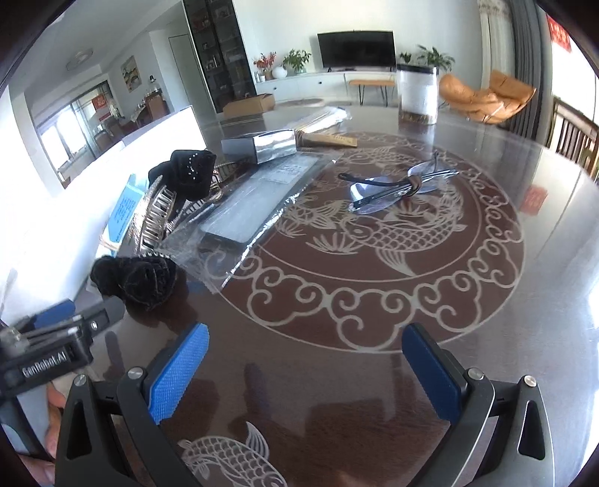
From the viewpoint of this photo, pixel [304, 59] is 78.4 inches away.
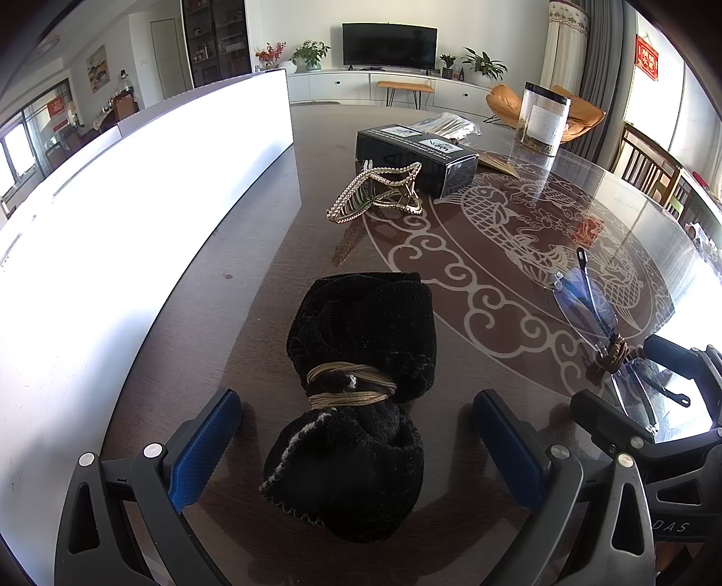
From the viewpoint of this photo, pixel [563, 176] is 10.7 inches away.
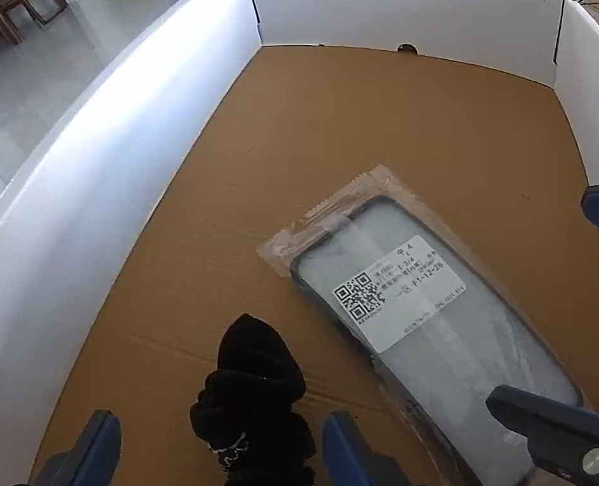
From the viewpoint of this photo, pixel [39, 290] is 7.1 inches away.
